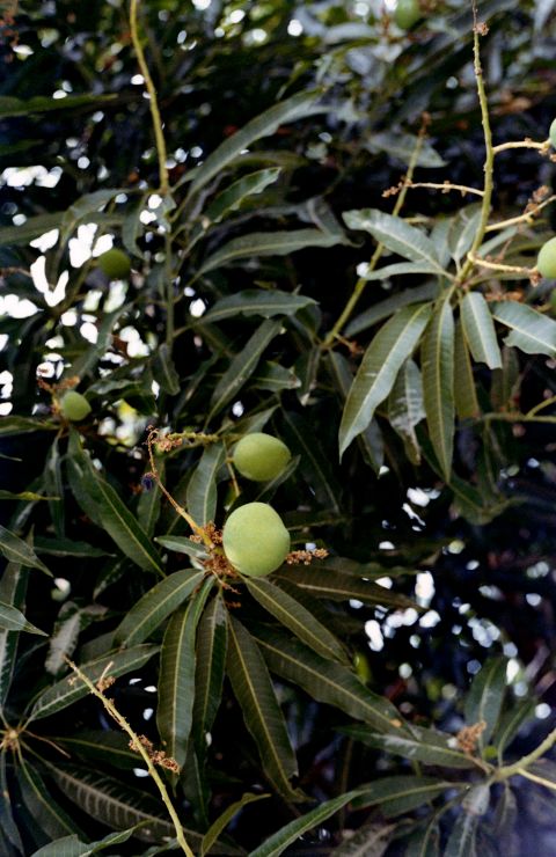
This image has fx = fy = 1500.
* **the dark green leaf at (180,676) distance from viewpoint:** 4.7 ft.
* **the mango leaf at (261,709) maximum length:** 0.6 ft.
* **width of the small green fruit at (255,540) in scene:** 0.2 ft.
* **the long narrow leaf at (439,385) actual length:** 0.6 ft.
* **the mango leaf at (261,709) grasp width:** 0.1 ft.
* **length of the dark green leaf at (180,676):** 0.6 ft.
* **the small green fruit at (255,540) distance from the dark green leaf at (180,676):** 0.5 ft.
